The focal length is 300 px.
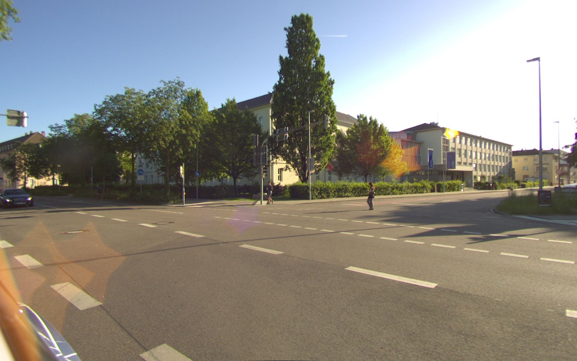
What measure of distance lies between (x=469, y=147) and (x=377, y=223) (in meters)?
80.7

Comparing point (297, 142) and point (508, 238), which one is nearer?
point (508, 238)

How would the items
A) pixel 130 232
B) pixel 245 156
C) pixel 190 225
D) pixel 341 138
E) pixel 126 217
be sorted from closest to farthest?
pixel 130 232 → pixel 190 225 → pixel 126 217 → pixel 245 156 → pixel 341 138

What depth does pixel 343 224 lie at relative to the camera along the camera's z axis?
11.8m

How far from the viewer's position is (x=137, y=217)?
48.8ft

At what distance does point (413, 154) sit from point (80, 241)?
71584 millimetres

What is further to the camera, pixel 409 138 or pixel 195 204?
pixel 409 138

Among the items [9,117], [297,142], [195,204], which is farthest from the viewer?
[297,142]

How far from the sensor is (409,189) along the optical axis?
42.7 metres

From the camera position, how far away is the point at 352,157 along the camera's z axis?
40616 millimetres

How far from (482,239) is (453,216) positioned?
8353mm

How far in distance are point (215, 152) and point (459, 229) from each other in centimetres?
2609

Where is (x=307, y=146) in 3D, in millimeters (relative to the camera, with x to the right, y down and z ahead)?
(2765, -3732, 34627)

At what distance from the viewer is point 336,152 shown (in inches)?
1401

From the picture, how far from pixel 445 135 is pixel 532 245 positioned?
2814 inches

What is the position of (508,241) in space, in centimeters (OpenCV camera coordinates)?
(619, 165, 825)

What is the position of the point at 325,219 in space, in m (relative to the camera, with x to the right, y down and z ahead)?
(1.87, 1.77, 13.53)

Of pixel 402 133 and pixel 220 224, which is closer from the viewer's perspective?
pixel 220 224

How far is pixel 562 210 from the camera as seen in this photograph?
16.2 m

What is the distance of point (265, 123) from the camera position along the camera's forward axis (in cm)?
4620

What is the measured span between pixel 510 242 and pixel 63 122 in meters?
50.5

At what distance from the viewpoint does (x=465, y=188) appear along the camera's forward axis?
62520mm

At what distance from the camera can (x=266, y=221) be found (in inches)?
500
